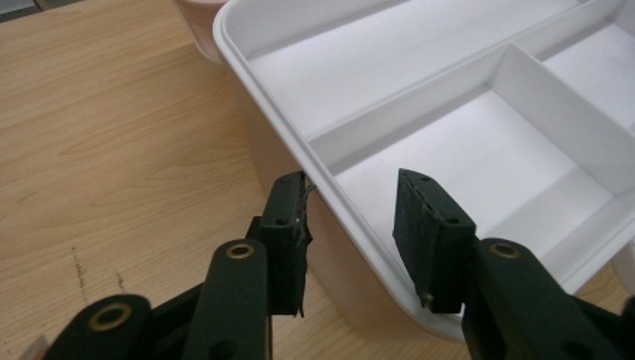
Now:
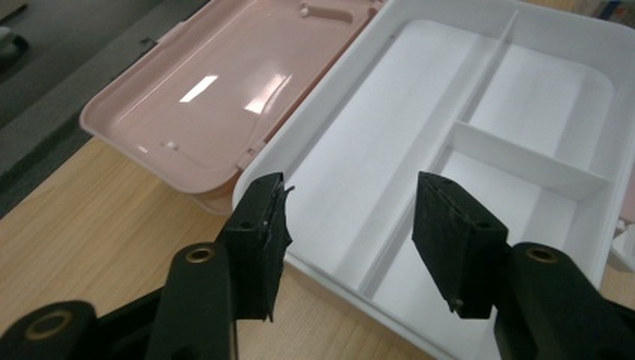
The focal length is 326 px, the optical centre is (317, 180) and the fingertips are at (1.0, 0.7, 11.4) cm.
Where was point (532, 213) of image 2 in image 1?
[544, 193]
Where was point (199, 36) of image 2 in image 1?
out of view
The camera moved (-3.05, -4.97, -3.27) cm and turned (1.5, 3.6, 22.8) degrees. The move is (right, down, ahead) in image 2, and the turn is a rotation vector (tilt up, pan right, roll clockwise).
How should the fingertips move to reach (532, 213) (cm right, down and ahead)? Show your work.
Same point in image 1: (544, 193)
Lens distortion: small
Corrected for the turn = (544, 193) rotated by (-1.5, -3.6, -22.8) degrees = (504, 119)
Shift in y = 119 - 213 = -94 px
Pixels from centre = 119 - 180 = -61 px
Depth = (focal length * move down - pixels from centre * move ahead) / shift = (326 * (-4.97) - (-61) * (-3.27)) / (-94) = (-1620.22 - 199.47) / (-94) = -1819.69 / (-94) = 19.4 cm
Right of the camera = (x - centre x) * depth / focal length = (532 - 317) * 19.4 / 326 = 12.8 cm
Down from the camera = (y - centre y) * depth / focal length = (213 - 180) * 19.4 / 326 = 2.0 cm
From the fingertips = (right, down, depth) - fingertips = (12.8, 2.0, 19.4) - (1.0, 0.7, 11.4) = (11.8, 1.3, 8.0) cm
Between the fingers? no
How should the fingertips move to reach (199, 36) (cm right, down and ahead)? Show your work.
Same point in image 1: out of view, so can't triangulate
Depth by eye: about 28.3 cm
Right of the camera = (x - centre x) * depth / focal length = (199 - 317) * 28.3 / 326 = -10.2 cm
Down from the camera = (y - centre y) * depth / focal length = (36 - 180) * 28.3 / 326 = -12.5 cm
From the fingertips = (right, down, depth) - fingertips = (-10.2, -12.5, 28.3) - (1.0, 0.7, 11.4) = (-11.2, -13.2, 16.9) cm
Between the fingers? no
